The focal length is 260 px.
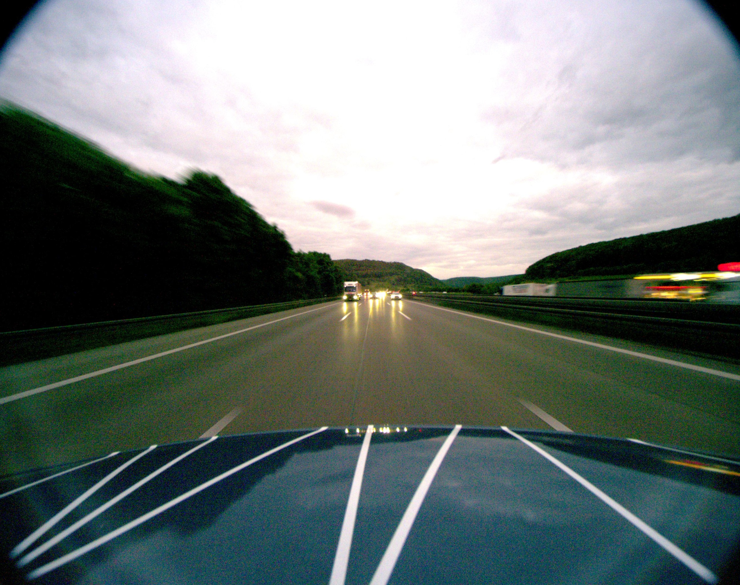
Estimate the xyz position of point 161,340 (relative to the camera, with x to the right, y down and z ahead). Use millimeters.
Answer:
(-8134, 1732, 10057)

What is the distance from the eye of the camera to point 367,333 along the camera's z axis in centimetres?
1058

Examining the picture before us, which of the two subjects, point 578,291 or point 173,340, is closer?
point 173,340

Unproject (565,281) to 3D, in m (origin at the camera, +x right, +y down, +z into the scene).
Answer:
(33.71, -2.46, 45.05)

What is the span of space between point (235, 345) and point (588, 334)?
477 inches

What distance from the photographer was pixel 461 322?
1321 centimetres

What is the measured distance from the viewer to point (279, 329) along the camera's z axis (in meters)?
12.5

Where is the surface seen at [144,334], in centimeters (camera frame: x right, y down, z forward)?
(-1096, 188, 1255)

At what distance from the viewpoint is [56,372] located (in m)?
6.03

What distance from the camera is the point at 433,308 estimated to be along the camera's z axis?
2251 centimetres

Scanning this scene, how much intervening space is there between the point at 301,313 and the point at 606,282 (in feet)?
139

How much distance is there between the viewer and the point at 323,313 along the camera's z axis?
21524 mm

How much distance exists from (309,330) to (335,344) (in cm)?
371

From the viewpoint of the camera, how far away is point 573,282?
43366mm

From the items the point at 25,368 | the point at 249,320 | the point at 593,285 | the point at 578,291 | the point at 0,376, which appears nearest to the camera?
the point at 0,376

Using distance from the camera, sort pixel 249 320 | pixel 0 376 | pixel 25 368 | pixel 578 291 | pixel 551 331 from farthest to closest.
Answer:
1. pixel 578 291
2. pixel 249 320
3. pixel 551 331
4. pixel 25 368
5. pixel 0 376

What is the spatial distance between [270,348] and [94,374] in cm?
382

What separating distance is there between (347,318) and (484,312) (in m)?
9.15

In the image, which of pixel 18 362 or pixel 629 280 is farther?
pixel 629 280

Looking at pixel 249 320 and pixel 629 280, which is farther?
pixel 629 280

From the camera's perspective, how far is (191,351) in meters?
7.94

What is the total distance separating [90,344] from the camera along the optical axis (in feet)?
33.6

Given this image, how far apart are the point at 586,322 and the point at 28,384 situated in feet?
48.3
